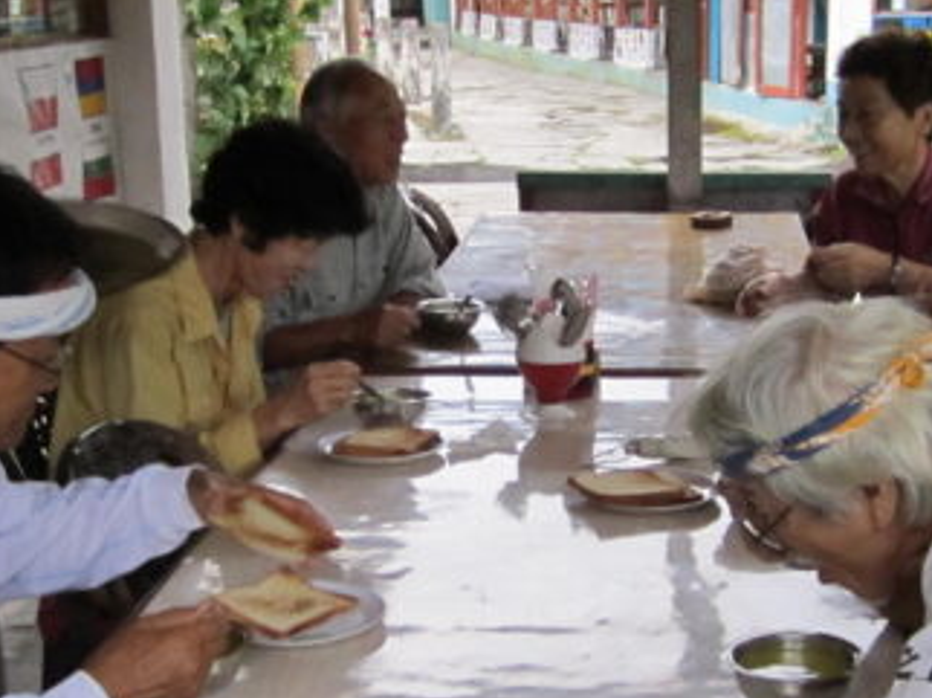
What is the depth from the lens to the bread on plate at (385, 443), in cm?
295.3
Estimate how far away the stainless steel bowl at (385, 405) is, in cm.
326.8
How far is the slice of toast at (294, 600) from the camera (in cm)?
209.0
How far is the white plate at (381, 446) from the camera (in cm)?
292.3
